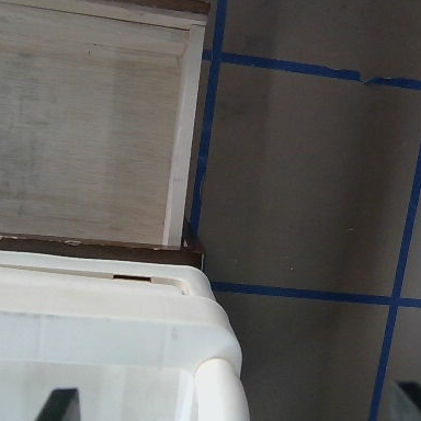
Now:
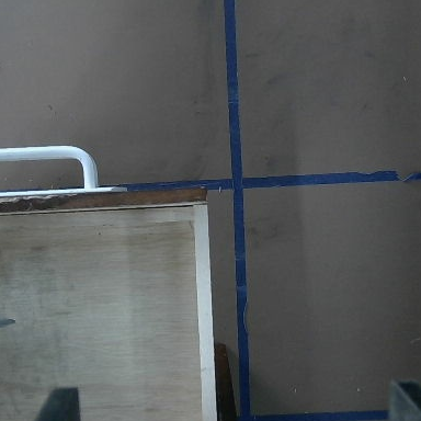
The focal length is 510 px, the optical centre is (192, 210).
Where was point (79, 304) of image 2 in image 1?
[59, 117]
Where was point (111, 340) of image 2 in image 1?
[85, 157]
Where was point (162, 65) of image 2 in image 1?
out of view
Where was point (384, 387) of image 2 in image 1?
[314, 269]
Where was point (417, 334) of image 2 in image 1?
[350, 226]
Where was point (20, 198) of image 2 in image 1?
out of view
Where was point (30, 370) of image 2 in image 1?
[0, 173]
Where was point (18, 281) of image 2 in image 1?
[0, 84]
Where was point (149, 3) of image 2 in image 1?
out of view
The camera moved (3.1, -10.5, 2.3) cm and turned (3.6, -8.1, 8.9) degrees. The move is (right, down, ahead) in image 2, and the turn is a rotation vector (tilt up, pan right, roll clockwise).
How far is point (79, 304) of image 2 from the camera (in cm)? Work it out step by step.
Same point in image 1: (59, 117)
Lens distortion: small
With the camera's turn undone = (59, 117) rotated by (-3.6, 8.1, -8.9) degrees = (124, 167)
Shift in y = 167 − 304 = -137 px
Pixels from centre = 167 − 210 = -43 px
Depth = (focal length × move down − pixels from centre × move ahead) / shift = (510 × (-10.5) − (-43) × 2.3) / (-137) = (-5355 − (-98.9)) / (-137) = -5256.1 / (-137) = 38.4 cm
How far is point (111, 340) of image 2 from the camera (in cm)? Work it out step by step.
Same point in image 1: (85, 157)
Lens distortion: small
With the camera's turn undone = (85, 157) rotated by (-3.6, 8.1, -8.9) degrees = (154, 201)
Shift in y = 201 − 340 = -139 px
Pixels from centre = 201 − 210 = -9 px
Depth = (focal length × move down − pixels from centre × move ahead) / shift = (510 × (-10.5) − (-9) × 2.3) / (-139) = (-5355 − (-20.7)) / (-139) = -5334.3 / (-139) = 38.4 cm
